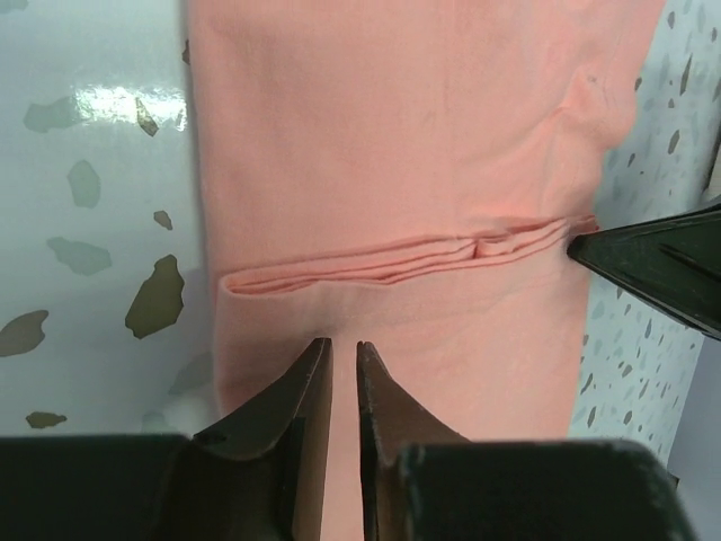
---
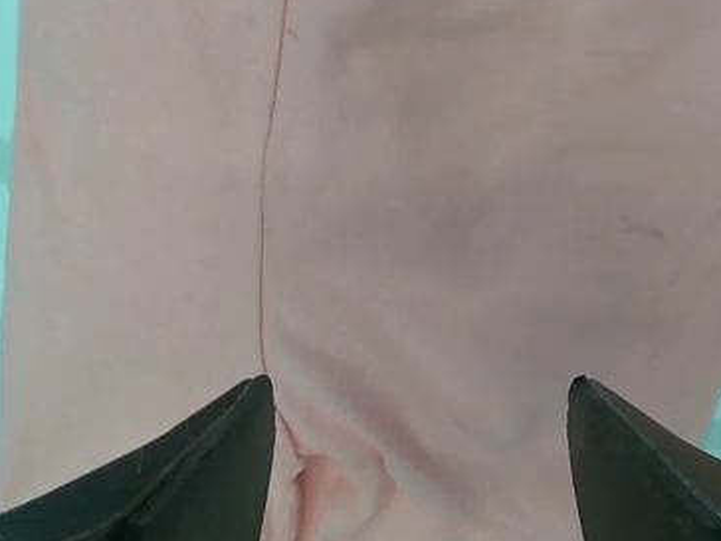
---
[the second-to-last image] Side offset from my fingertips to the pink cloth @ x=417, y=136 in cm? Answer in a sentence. The side offset from the fingertips to the pink cloth @ x=417, y=136 works out to 2.7 centimeters right.
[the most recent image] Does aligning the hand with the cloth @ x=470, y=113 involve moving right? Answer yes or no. Yes
